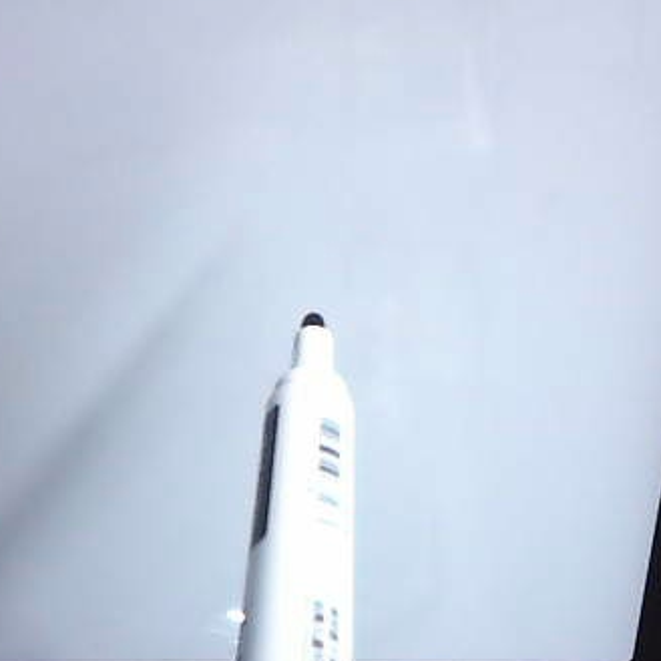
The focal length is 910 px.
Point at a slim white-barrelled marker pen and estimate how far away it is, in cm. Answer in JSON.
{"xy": [302, 611], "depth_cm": 11.4}
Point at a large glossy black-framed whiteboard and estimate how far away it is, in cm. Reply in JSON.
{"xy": [115, 268], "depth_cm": 33.9}
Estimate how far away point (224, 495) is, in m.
0.416
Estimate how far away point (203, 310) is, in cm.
35.0
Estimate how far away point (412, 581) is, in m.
0.447
